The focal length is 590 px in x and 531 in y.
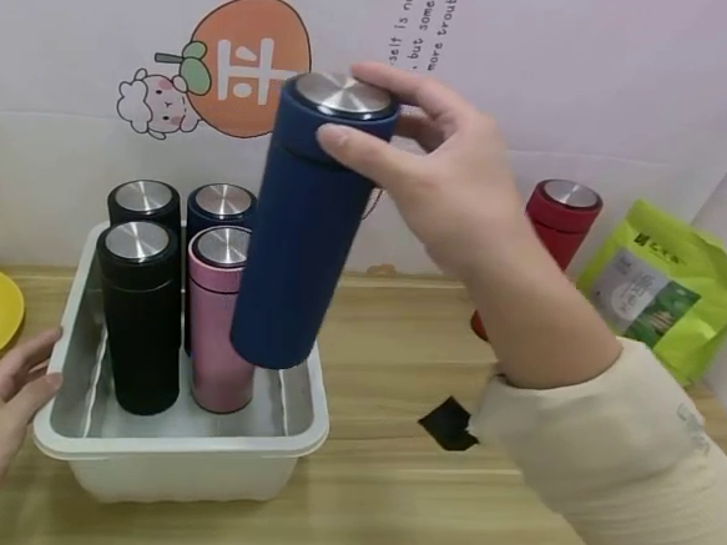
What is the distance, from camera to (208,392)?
57.8cm

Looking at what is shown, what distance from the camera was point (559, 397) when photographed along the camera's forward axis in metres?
0.297

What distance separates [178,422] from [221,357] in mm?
87

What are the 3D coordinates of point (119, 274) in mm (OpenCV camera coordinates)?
(-197, 3, 456)

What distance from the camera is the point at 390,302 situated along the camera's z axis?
79.1 cm

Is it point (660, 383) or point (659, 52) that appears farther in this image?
point (659, 52)

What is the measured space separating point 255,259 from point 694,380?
2.005ft

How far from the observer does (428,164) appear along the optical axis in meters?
0.275

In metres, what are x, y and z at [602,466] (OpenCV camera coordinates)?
(0.106, 0.098, 0.300)

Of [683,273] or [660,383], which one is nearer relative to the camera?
[660,383]

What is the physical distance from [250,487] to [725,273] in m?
0.507

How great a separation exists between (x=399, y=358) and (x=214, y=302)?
0.955 feet

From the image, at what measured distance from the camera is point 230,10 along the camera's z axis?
524 mm

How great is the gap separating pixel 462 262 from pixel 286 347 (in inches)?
6.60

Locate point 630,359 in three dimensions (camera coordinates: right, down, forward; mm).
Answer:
(120, 44, 302)

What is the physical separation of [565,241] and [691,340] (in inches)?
7.14

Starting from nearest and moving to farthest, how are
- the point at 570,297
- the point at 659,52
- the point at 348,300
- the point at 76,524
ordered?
the point at 570,297, the point at 76,524, the point at 659,52, the point at 348,300

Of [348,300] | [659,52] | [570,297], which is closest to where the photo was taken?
[570,297]

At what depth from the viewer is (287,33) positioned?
0.551 m

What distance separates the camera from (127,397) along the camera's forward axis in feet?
1.840

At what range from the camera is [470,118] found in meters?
0.292

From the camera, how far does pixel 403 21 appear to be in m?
0.557

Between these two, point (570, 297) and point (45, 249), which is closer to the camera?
point (570, 297)
